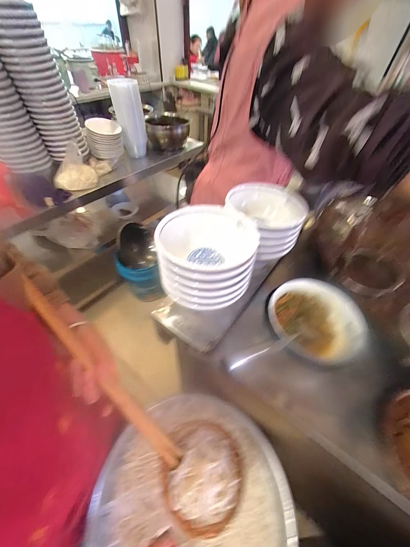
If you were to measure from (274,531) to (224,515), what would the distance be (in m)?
0.281

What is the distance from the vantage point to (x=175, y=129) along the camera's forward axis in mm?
1311

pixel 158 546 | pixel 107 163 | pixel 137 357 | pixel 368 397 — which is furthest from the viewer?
pixel 137 357

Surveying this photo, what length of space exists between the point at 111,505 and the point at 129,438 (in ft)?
0.432

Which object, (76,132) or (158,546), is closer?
(158,546)

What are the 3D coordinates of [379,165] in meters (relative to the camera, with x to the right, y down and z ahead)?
(0.246, -0.152, 0.304)

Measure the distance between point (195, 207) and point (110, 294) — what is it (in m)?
1.209

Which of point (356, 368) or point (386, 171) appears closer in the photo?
point (386, 171)

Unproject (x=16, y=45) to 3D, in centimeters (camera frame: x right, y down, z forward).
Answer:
(-63.8, -77.0, 72.8)

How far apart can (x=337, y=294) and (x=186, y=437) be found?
467 millimetres

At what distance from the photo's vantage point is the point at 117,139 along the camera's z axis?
3.690ft

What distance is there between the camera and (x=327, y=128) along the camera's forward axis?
0.349 meters

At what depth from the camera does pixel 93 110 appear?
190.9 cm

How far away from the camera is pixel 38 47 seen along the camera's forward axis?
0.733 metres

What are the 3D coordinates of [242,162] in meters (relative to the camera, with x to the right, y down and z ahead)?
(0.115, -0.343, 0.668)

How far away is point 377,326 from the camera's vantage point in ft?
1.698

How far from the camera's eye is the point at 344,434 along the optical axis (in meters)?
0.447

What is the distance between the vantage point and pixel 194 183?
0.821 m

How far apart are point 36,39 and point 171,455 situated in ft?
4.216

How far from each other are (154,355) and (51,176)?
3.578 ft

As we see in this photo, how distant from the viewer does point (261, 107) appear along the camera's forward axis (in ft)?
1.769

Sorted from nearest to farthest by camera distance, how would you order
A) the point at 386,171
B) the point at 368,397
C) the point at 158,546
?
the point at 386,171 → the point at 158,546 → the point at 368,397
